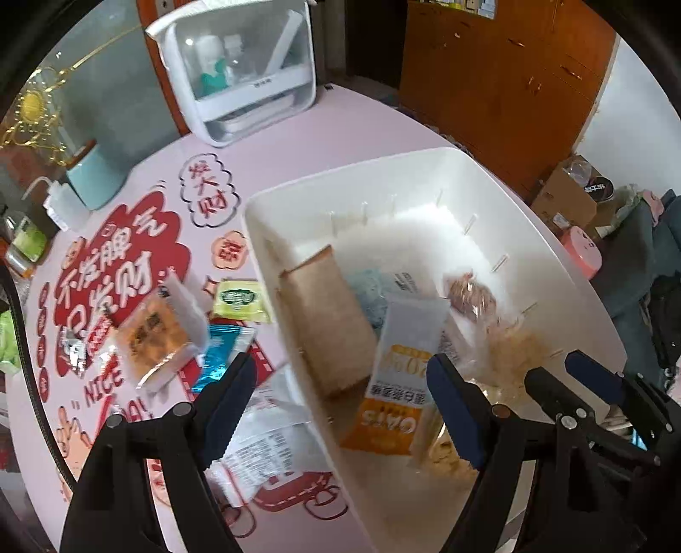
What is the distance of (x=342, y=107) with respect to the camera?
18.35 inches

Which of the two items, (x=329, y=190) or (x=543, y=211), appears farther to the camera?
(x=543, y=211)

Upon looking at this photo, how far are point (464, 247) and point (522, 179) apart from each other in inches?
63.13

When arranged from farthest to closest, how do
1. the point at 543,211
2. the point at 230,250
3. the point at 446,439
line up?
the point at 543,211
the point at 230,250
the point at 446,439

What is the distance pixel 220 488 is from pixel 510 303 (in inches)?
14.26

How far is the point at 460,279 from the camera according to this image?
265mm

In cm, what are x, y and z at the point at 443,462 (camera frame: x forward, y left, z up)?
(16.3, -8.4, -13.9)

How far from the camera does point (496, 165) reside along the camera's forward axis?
1.418 meters

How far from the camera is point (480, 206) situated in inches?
10.09

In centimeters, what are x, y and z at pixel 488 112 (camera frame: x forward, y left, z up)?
(120.0, -97.2, 113.7)

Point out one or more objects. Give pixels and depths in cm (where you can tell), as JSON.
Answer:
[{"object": "pink table mat", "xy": [298, 140], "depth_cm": 40.4}, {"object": "clear lid", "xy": [238, 72]}, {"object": "small green-yellow sachet", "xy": [240, 300], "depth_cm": 24.9}, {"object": "blue foil sachet", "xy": [221, 357], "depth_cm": 21.2}, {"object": "orange biscuit pack", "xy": [155, 336], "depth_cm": 20.3}, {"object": "brown kraft paper pouch", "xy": [327, 323], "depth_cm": 20.9}]

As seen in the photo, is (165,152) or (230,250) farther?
(165,152)

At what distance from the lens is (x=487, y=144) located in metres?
1.372

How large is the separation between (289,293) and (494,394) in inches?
7.63

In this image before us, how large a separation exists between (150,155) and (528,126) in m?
1.820

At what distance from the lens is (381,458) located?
19.1cm

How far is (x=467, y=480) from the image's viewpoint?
0.562 feet

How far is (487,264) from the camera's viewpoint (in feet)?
0.901
